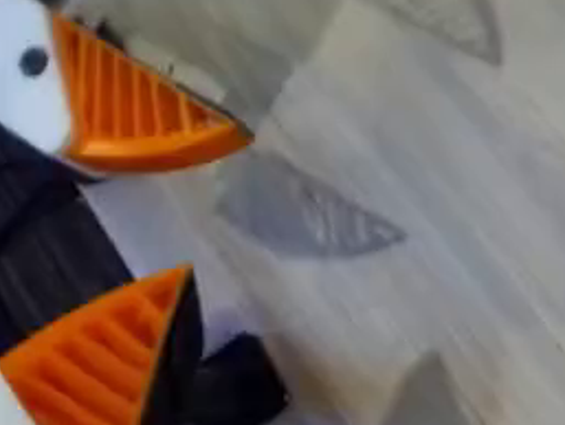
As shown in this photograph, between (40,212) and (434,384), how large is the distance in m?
1.166

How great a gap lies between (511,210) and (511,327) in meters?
0.058

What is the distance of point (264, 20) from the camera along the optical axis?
0.462 m

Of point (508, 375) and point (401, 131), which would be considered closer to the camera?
point (508, 375)

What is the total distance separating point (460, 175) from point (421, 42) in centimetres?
7.5

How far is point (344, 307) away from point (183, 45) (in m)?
0.182

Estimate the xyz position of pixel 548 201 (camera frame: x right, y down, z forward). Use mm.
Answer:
(130, -6, 383)

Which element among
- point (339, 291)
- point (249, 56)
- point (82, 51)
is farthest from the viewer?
point (249, 56)

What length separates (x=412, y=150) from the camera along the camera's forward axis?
415mm

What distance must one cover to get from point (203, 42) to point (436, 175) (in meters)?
0.161

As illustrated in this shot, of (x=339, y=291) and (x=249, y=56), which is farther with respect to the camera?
(x=249, y=56)

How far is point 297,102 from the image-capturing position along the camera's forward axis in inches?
17.54

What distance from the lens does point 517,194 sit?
15.34 inches

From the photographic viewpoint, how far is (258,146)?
0.451m

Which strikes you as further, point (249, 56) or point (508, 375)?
point (249, 56)

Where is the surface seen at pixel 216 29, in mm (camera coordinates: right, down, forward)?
(-36, -104, 473)

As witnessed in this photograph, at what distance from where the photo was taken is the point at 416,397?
39.3 cm

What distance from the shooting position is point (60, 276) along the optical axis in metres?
1.406

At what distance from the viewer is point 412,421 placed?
1.286 feet

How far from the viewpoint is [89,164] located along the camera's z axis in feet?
0.879

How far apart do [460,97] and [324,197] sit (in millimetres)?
88

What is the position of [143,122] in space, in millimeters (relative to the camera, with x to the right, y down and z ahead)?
(-43, -28, 265)

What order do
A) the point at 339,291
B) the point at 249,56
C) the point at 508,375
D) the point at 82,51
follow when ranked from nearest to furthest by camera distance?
1. the point at 82,51
2. the point at 508,375
3. the point at 339,291
4. the point at 249,56
